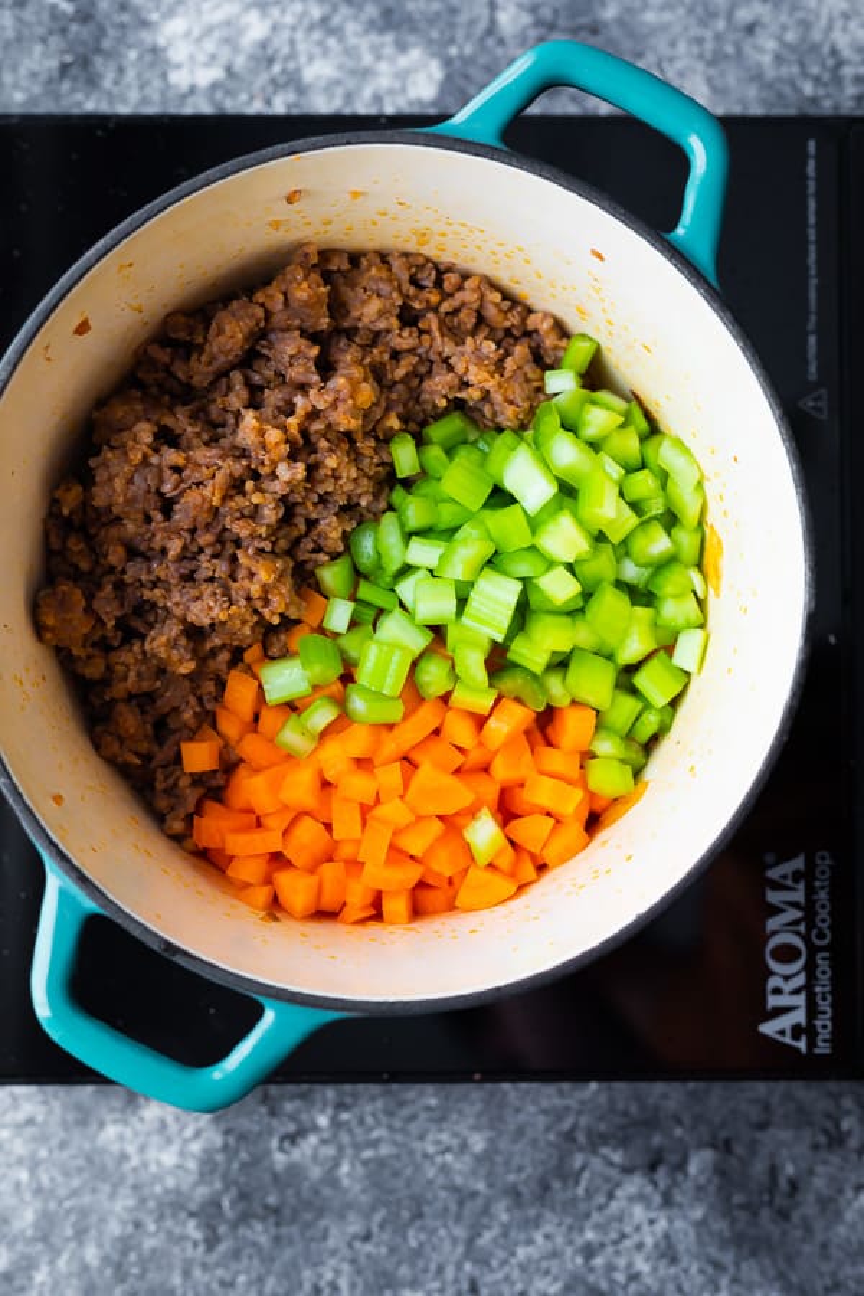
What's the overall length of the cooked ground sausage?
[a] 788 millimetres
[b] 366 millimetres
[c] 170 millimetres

c

